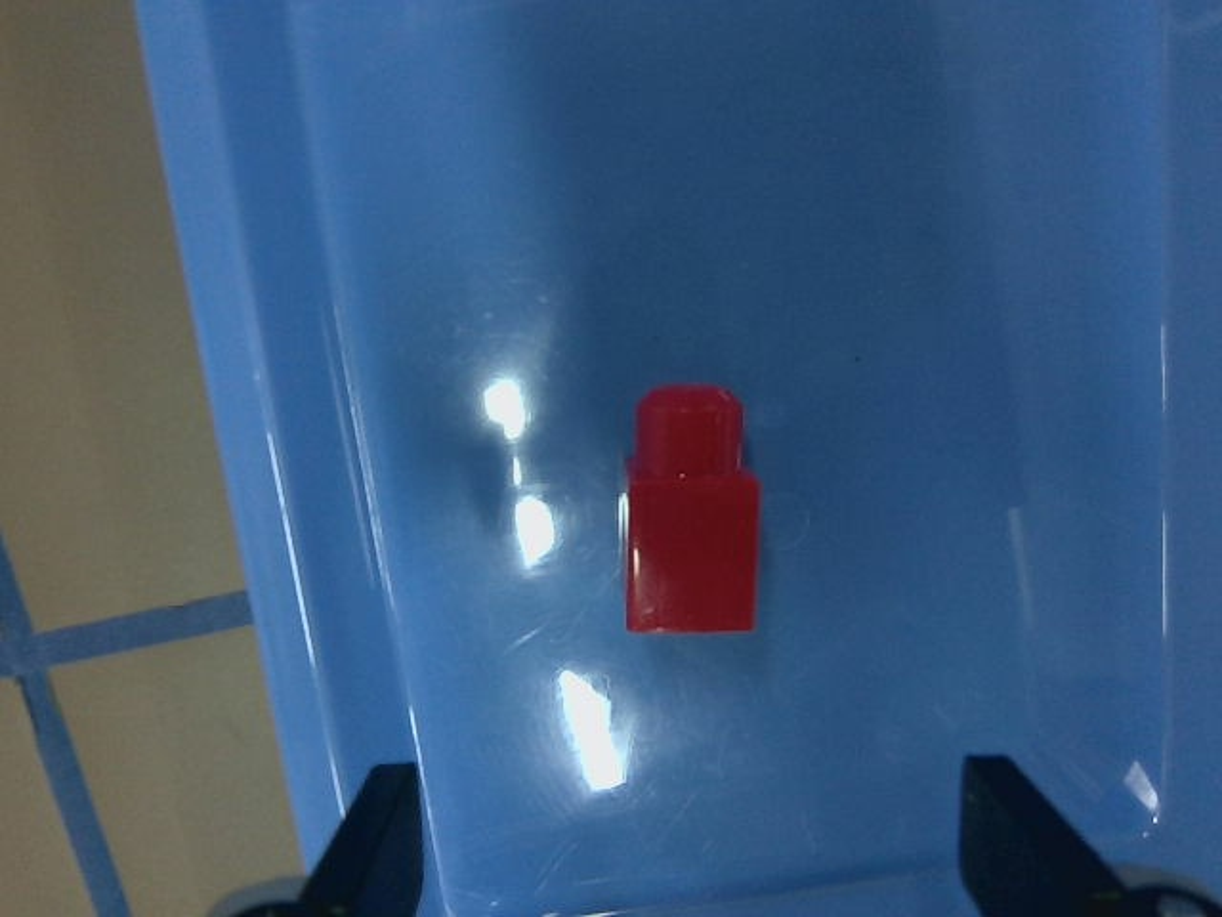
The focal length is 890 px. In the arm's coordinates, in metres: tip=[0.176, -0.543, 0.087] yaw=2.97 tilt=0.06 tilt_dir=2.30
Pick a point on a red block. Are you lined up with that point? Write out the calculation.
Red block: at (694, 501)
Spot straight below the gripper: (648, 622)
Error right in the image ≈ 0.009 m
Error up in the image ≈ 0.040 m
Image right, in the arm's axes = (cos(yaw), sin(yaw)) = (cos(2.97), sin(2.97)) = (-0.985, 0.171)
Image up, in the arm's axes = (-sin(yaw), cos(yaw)) = (-0.171, -0.985)
Move = error right · image right + error up · image up = 0.009 · (-0.985, 0.171) + 0.040 · (-0.171, -0.985) = (-0.016, -0.038) m
Target = tip + move = (0.176, -0.543) + (-0.016, -0.038) = (0.160, -0.581) m
Length of the move = √((-0.016)² + (-0.038)²) = 0.041 m
Lined up (within 0.02 m)? 0.041 ≥ 0.02, so no
